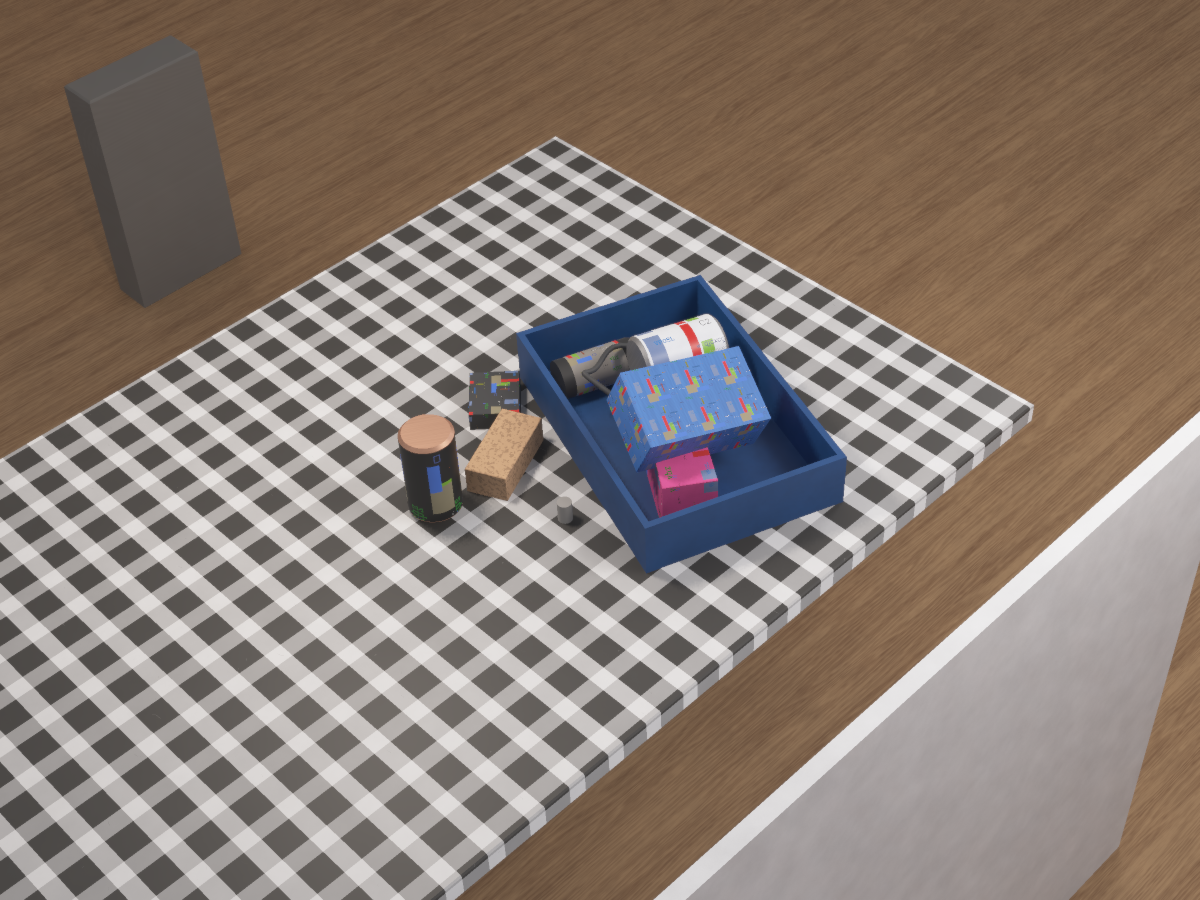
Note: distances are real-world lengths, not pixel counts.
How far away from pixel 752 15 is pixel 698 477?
2.494 meters

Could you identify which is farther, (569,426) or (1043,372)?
(1043,372)

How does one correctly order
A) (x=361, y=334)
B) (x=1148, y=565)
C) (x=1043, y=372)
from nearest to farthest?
(x=1148, y=565), (x=361, y=334), (x=1043, y=372)

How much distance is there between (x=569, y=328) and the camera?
2331mm

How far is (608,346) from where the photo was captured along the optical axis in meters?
2.314

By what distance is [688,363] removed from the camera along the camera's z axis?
7.028ft

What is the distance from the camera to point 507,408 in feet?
7.474

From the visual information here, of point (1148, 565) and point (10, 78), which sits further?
point (10, 78)

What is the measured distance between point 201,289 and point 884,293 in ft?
4.469

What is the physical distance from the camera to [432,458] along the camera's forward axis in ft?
6.893

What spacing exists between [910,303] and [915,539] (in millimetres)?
632

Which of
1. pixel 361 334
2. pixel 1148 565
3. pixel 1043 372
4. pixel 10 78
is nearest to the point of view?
pixel 1148 565

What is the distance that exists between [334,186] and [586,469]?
1.888 meters

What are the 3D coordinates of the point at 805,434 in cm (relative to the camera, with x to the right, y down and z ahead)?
(24.7, -1.9, 219.9)

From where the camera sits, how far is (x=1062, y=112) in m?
4.012

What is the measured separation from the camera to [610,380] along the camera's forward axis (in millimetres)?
2311

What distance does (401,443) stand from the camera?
6.908ft

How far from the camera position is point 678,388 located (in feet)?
6.966

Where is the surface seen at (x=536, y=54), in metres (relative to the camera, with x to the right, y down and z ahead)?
(-0.148, -0.922, 4.260)

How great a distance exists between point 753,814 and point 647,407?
589 millimetres

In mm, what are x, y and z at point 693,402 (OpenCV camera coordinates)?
(108, -55, 2119)

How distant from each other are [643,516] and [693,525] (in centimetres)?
6.2

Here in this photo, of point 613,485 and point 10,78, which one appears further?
point 10,78
